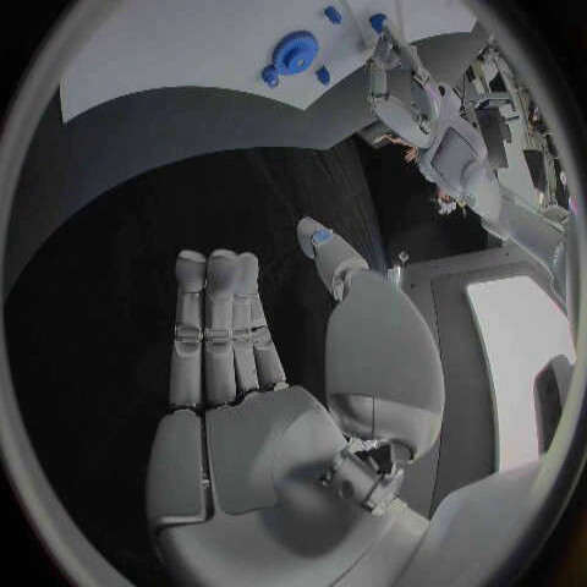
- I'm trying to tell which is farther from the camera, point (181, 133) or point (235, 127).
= point (235, 127)
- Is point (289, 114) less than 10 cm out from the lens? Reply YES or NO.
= NO.
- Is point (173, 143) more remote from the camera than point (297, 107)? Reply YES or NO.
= NO.
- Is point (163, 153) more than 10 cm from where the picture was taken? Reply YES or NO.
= YES.
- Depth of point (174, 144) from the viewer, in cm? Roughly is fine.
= 18
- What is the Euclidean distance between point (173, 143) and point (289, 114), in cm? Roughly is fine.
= 25
